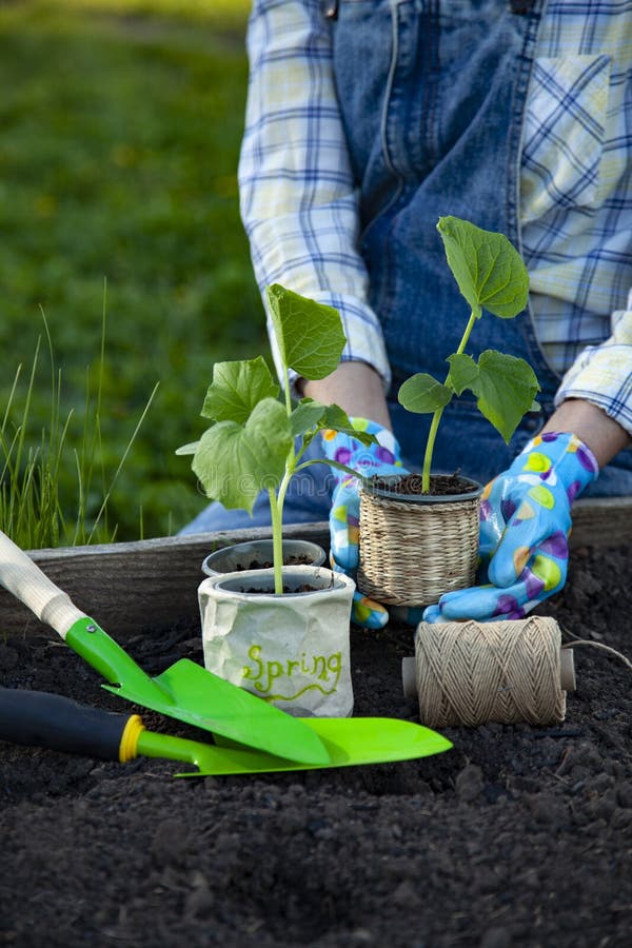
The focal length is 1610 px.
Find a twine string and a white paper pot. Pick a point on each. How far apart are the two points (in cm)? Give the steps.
Twine string: pixel (490, 672), depth: about 100.1 cm
White paper pot: pixel (281, 637), depth: about 98.2 cm
Offset in the image plane: about 13.1 cm
Depth offset = 100.1 - 98.2 = 1.9 cm
Distance = sqrt(offset in the image plane^2 + depth offset^2) = sqrt(13.1^2 + 1.9^2) = 13.2 cm
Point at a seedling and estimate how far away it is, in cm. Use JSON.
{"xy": [271, 414], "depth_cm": 93.4}
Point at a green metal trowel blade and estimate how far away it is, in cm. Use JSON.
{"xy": [332, 734], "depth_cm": 96.9}
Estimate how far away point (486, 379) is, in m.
1.021
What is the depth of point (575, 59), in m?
1.269
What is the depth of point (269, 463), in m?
0.931
